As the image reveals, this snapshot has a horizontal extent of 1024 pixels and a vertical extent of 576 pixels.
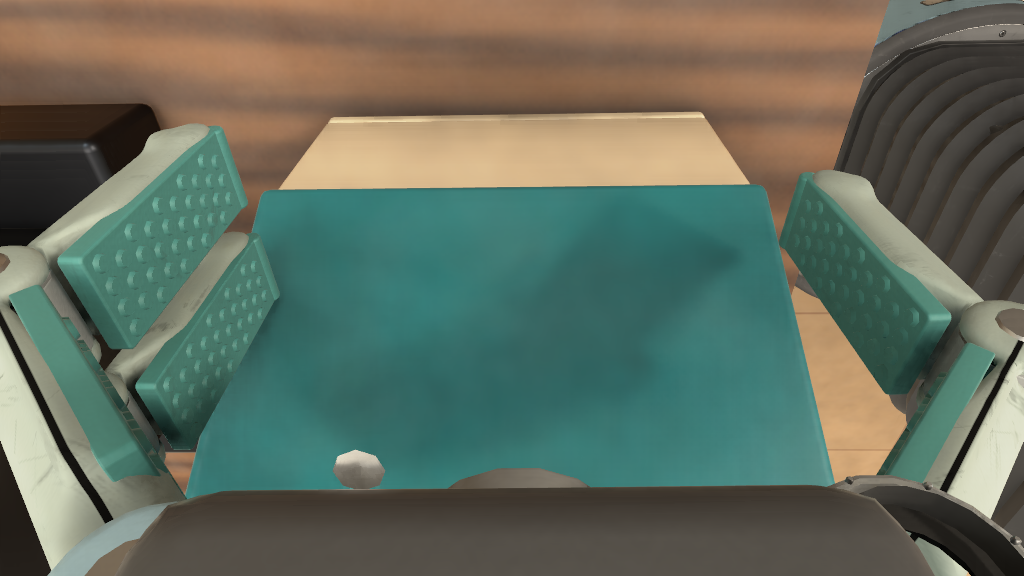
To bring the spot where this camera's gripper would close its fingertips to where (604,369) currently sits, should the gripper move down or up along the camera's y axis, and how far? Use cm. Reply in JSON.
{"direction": "down", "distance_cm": 3.6}

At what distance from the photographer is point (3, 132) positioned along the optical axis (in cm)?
19.5

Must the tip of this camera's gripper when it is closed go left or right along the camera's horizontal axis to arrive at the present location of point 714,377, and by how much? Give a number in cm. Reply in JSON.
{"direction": "right", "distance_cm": 4.5}

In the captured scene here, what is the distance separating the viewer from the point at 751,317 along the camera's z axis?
0.457 ft

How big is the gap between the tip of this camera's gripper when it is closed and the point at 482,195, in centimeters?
2.9

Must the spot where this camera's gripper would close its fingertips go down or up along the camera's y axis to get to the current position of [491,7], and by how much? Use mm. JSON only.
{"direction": "up", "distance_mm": 78}

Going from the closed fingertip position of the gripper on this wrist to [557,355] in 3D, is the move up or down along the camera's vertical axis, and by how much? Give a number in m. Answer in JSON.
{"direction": "down", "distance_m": 0.033}

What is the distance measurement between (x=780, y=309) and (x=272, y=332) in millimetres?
123

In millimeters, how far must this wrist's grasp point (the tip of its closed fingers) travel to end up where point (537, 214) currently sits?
24

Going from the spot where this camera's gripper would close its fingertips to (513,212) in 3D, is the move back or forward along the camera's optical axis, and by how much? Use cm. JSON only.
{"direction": "forward", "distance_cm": 2.4}

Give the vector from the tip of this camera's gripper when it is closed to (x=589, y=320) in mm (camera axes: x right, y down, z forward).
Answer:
(17, 25, 9)

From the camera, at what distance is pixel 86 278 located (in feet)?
0.274

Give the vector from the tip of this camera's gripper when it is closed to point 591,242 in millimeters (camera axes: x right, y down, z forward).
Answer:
(19, 5, 19)

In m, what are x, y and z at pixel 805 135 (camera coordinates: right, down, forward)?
(0.112, -0.058, 0.221)

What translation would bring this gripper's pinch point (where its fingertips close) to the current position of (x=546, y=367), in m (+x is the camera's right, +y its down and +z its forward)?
(0.006, 0.036, 0.003)

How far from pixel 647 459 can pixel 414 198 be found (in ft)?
0.293

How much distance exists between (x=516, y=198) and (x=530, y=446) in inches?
2.61

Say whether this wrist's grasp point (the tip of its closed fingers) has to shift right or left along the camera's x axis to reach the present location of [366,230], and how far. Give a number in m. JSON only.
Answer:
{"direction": "left", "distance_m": 0.040}

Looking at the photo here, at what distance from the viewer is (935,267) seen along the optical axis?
0.317 ft

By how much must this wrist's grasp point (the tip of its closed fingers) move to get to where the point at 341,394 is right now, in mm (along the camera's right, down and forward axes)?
(-41, 42, 2)
